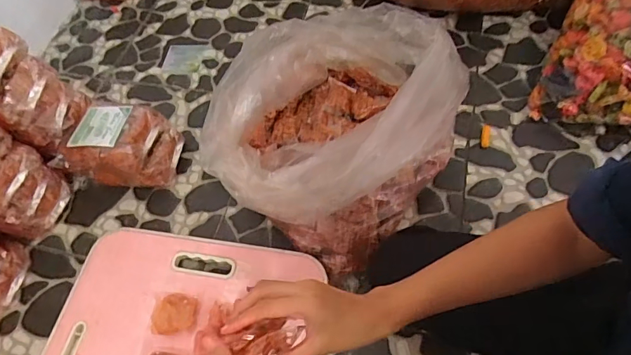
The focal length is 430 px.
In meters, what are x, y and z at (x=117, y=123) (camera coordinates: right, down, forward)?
(-0.340, -0.093, 0.745)

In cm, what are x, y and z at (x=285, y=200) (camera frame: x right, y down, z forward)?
(-4.1, 3.1, 58.9)

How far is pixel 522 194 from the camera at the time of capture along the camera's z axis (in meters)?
0.69

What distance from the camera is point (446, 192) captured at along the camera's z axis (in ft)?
2.36

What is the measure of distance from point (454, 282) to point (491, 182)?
369mm

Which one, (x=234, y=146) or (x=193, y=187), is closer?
(x=234, y=146)

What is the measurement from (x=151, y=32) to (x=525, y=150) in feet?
2.74

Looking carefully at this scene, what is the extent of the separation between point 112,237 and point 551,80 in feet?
2.52

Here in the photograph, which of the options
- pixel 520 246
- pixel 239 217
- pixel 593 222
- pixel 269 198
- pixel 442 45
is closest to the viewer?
pixel 593 222

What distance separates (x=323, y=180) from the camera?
57.7 cm

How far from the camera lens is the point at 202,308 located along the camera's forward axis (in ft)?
2.11

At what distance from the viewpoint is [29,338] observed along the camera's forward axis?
683 millimetres

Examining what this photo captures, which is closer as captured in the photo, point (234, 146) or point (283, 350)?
point (283, 350)

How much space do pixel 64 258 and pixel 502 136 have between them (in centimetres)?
78.6

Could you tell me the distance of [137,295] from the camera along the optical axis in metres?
0.66

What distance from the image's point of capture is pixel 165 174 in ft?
2.56

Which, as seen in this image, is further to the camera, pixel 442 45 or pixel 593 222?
pixel 442 45

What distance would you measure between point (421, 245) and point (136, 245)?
44.5 centimetres

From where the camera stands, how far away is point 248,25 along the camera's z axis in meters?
0.99

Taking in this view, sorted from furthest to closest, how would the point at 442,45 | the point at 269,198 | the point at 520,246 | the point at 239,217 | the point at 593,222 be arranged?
the point at 239,217, the point at 442,45, the point at 269,198, the point at 520,246, the point at 593,222

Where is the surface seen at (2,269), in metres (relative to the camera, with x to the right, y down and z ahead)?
(-0.494, 0.145, 0.686)

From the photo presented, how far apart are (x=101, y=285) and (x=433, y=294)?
521 mm

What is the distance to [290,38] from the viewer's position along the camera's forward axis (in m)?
0.69
